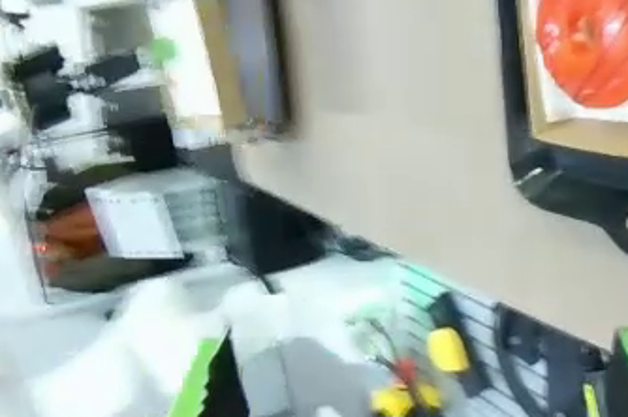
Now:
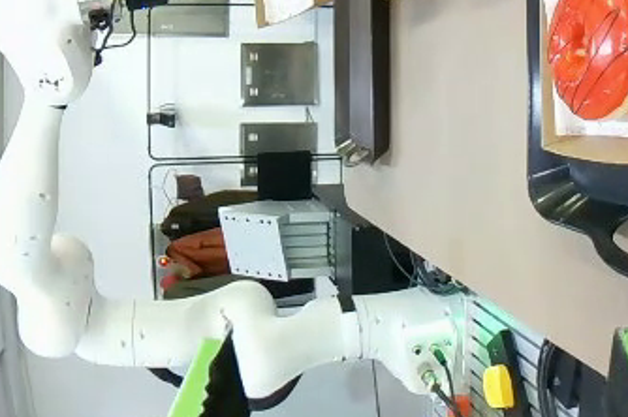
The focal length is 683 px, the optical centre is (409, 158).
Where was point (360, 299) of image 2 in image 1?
[277, 277]
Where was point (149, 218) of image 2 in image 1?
[22, 206]
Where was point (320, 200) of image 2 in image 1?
[197, 167]
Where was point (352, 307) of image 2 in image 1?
[275, 288]
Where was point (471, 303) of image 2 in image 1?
[400, 266]
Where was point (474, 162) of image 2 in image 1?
[418, 138]
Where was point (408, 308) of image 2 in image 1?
[332, 280]
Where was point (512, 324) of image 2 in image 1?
[458, 288]
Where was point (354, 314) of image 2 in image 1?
[281, 297]
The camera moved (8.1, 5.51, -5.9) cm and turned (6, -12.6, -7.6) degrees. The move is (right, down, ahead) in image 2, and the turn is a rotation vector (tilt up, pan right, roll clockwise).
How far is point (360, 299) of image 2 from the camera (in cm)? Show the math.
Same point in image 1: (277, 277)
Lens distortion: small
Without the rotation = (277, 277) rotated by (-6, 12.6, 7.6) degrees = (408, 340)
Parallax in x = 408 − 360 = 48 px
Pixels from centre = 408 − 409 = -1 px
Depth = (focal length × move right − pixels from centre × move ahead) ÷ parallax = (683 × 8.1 − (-1) × (-5.9)) ÷ 48 = (5532.3 − 5.9) ÷ 48 = 5526.4 ÷ 48 = 115.1 cm
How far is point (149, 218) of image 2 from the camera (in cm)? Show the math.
Same point in image 1: (22, 206)
Lens distortion: too large to triangulate
Depth by eye ≈ 428.0 cm
